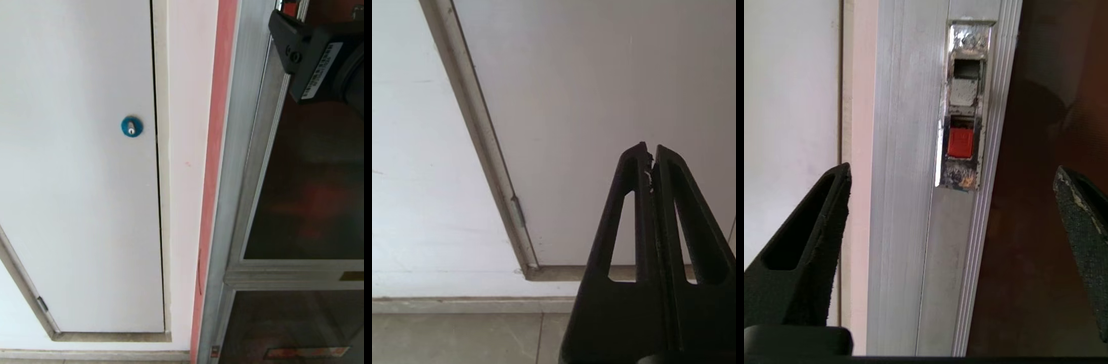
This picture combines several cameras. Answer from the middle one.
Depth comparison of the spot at pixel (383, 161) and the spot at pixel (504, 87): the farther is the spot at pixel (383, 161).
Comparing how far the spot at pixel (723, 106) and the spot at pixel (641, 8) are from the camera, the nearer is the spot at pixel (641, 8).
The depth at the spot at pixel (411, 214) is 0.99 metres.
The range from the camera to the spot at pixel (461, 193) is 0.92 metres.
